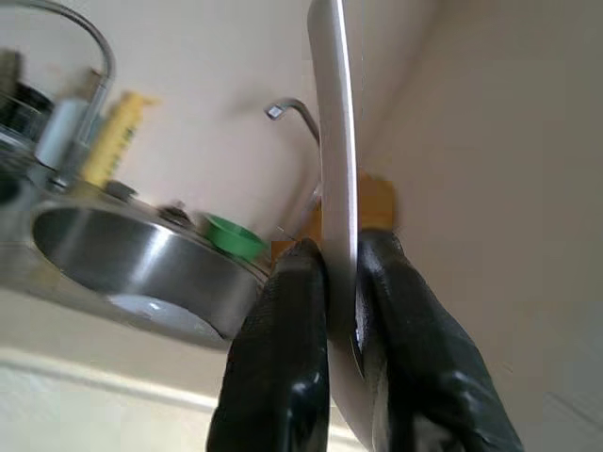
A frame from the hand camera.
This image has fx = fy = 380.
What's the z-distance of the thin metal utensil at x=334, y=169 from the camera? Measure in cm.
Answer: 8.1
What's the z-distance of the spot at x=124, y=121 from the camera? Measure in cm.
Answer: 77.1
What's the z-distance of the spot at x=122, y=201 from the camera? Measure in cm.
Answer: 78.5
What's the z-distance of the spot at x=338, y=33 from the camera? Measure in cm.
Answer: 7.9
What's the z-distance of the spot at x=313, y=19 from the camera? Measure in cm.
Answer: 8.2
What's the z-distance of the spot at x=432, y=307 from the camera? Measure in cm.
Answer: 6.6
